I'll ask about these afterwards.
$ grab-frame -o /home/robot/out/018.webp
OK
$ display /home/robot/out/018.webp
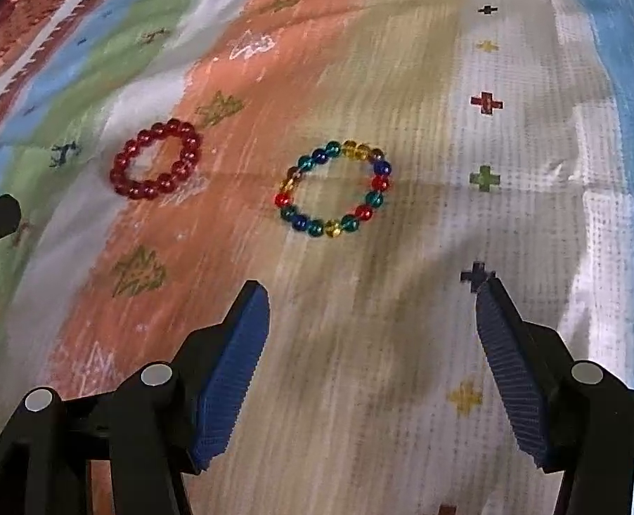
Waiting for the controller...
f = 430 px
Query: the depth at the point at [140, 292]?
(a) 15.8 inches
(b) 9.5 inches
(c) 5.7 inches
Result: b
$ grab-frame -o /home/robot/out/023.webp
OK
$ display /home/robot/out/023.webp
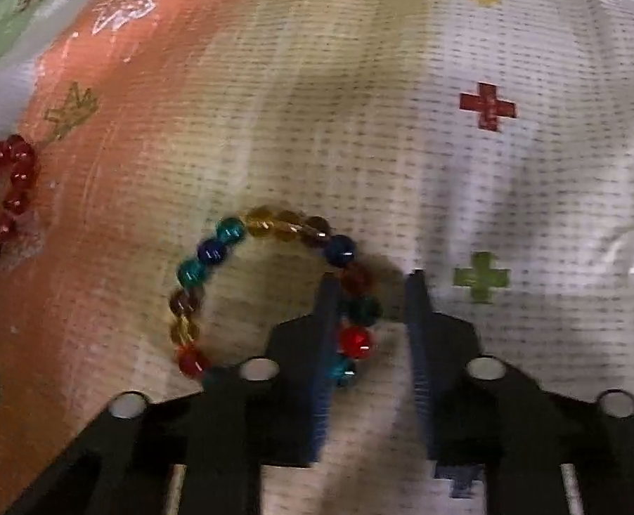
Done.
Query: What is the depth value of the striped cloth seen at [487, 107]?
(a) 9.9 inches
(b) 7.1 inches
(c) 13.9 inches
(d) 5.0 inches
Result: d
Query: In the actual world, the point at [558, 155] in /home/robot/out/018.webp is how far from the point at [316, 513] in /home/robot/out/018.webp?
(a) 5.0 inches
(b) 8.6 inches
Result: b
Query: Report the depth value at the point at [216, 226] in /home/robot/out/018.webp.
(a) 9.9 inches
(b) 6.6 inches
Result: a
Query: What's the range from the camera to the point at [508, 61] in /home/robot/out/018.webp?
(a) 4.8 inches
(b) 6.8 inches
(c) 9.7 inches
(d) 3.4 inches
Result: c
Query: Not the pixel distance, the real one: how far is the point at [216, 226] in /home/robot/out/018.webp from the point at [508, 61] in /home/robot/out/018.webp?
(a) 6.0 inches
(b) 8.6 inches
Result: b
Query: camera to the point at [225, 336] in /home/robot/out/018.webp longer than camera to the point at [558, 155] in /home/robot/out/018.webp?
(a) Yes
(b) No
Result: b
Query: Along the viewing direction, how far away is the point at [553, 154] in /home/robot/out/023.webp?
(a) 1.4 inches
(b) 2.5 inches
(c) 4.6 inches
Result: c
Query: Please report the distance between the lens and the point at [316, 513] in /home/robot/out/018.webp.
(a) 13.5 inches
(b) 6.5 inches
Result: b
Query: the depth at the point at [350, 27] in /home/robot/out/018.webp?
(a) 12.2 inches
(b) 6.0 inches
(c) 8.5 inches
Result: a
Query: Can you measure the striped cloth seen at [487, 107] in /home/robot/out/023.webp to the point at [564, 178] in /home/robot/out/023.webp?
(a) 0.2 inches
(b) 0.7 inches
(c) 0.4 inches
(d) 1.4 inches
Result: d
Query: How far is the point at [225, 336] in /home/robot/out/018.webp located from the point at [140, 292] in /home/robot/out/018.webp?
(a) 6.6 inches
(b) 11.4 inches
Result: a
